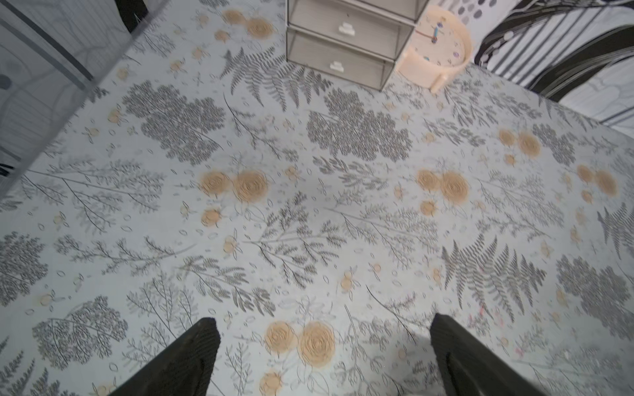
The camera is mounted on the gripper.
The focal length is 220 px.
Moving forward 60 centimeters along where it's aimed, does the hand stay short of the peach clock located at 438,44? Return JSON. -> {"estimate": false}
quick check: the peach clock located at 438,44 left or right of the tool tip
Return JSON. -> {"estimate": "right"}
